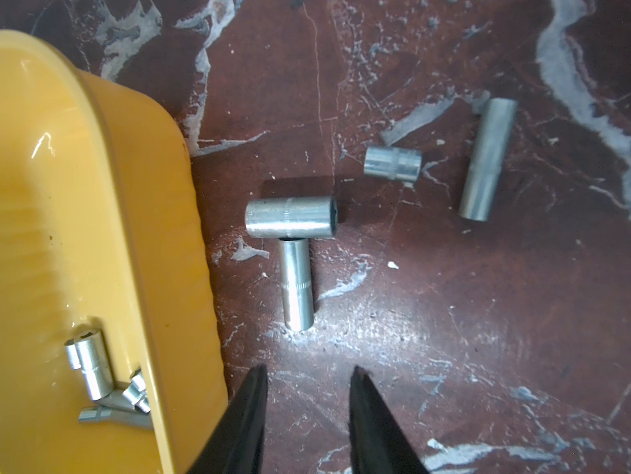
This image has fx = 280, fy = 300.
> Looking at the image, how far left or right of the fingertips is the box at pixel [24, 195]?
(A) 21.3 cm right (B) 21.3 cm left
B
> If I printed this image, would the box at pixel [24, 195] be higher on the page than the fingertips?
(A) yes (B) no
A
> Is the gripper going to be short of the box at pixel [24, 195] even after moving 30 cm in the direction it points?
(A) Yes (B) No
B
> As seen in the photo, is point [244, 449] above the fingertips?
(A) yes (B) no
B
